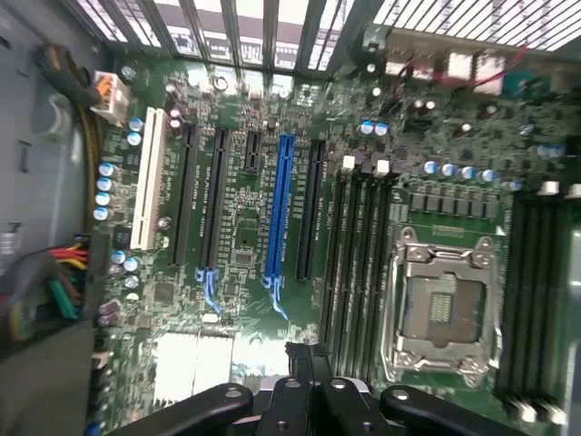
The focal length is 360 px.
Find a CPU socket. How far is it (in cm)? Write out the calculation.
Location: (440, 317)
Endpoints: (438, 370), (446, 246)
Apparent size = √((446 − 438)² + (370 − 246)²) = 124 px
Real size ≈ 8.3 cm
Distance = focal length × real size ÷ apparent size = 360 × 8.3 ÷ 124 = 24.1 cm
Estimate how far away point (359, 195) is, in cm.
23.3
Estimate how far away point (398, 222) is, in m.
0.24
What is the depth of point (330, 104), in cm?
23.7
